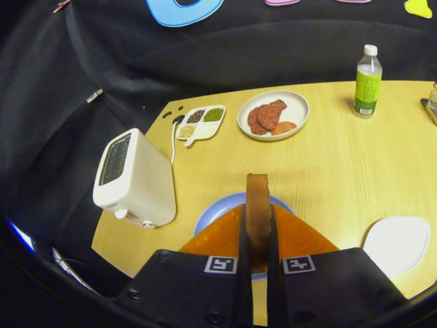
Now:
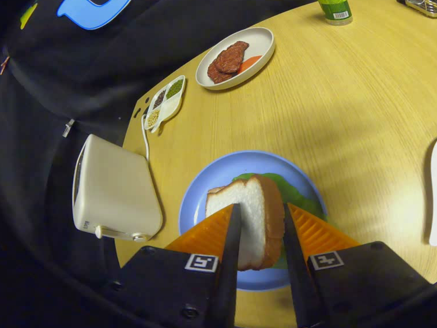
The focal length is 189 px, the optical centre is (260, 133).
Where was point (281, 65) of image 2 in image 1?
[305, 139]
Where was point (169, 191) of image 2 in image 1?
[186, 197]
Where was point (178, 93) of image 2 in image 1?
[216, 122]
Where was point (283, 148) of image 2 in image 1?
[287, 197]
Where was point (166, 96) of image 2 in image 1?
[204, 117]
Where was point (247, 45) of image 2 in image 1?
[285, 106]
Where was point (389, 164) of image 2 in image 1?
[345, 226]
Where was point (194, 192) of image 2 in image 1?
[213, 208]
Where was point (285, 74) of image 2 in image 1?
[305, 145]
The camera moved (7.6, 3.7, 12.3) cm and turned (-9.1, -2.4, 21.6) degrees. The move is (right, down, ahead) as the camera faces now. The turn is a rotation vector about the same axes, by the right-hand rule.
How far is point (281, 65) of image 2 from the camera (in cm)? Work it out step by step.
Match in image 1: (305, 139)
Lens distortion: too large to triangulate
Estimated depth ≈ 32.7 cm
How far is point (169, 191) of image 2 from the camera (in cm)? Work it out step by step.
Match in image 1: (186, 197)
Lens distortion: too large to triangulate
Estimated depth ≈ 31.0 cm
